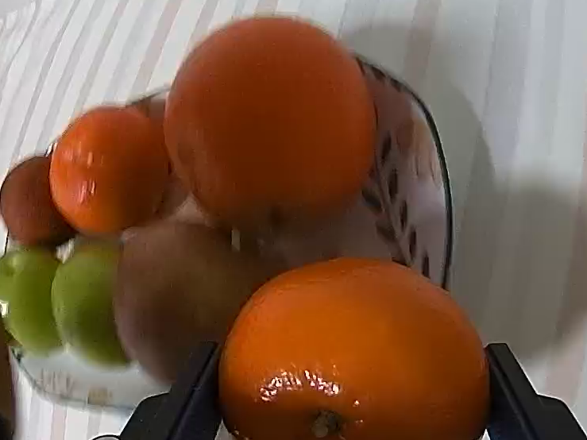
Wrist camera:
Would carrying the reddish-brown fruit at (32, 201) to the big orange at (271, 120) move it farther from the camera or closer to the camera?
Answer: Closer.
How do I get the reddish-brown fruit at (32, 201) to the location of the plate at (430, 163)? Answer in camera directions: left/right, up/down, forward/back. [mm]
Answer: Right: 193 mm, up: 9 mm and back: 49 mm.
Which direction, right or left, would a robot push the big orange at (271, 120) to get it to the reddish-brown fruit at (32, 201)?
Answer: Left.
